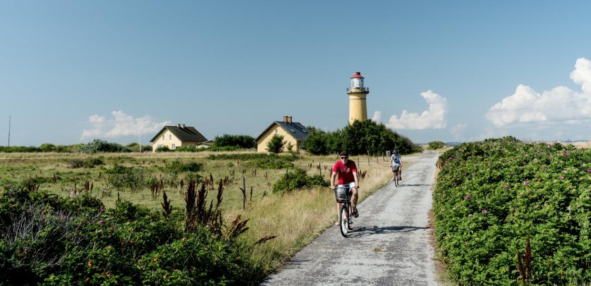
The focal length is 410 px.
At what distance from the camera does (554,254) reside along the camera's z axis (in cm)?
526

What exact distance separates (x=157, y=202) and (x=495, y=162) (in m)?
12.4

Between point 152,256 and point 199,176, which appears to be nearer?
point 152,256

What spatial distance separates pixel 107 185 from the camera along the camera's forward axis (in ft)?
70.6

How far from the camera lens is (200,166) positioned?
35.1 m

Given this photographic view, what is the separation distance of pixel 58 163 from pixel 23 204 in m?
41.2

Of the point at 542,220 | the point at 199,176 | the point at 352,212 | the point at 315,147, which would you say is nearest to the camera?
the point at 542,220

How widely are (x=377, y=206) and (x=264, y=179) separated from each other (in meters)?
13.5

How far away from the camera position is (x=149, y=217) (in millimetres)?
6434

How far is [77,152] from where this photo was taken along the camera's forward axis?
227 feet

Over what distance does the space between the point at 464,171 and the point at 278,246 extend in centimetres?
509

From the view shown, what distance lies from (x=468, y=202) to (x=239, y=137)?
71.5 m

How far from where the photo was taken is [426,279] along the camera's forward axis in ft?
19.6

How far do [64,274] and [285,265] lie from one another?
130 inches

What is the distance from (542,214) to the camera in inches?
233

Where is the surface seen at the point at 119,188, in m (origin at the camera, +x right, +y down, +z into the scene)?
(-9.13, 2.34, 21.00)

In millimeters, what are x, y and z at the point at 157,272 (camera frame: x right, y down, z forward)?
(-1694, 1600, 4988)

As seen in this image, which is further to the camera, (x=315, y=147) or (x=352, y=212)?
(x=315, y=147)

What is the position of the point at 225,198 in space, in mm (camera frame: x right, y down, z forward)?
(-2966, 2358, 17203)

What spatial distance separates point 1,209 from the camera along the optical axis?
560 cm

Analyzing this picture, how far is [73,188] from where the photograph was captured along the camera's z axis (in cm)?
2017

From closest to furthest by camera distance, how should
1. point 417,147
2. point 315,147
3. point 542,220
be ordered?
point 542,220, point 315,147, point 417,147

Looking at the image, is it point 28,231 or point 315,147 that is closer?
point 28,231
